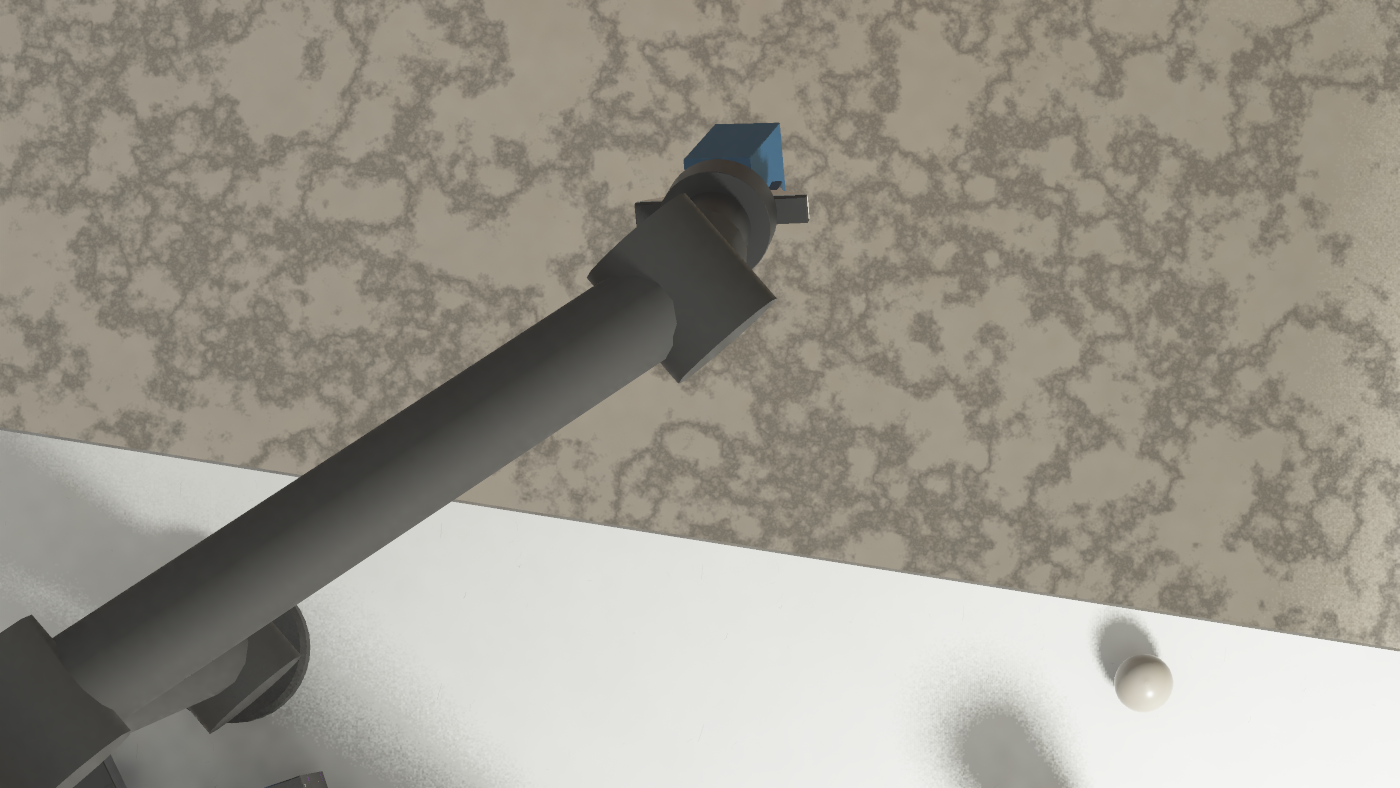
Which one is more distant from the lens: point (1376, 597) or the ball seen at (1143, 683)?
point (1376, 597)
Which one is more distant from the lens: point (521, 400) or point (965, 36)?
point (965, 36)
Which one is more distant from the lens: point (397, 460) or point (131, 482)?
point (131, 482)
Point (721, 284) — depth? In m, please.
2.56 m
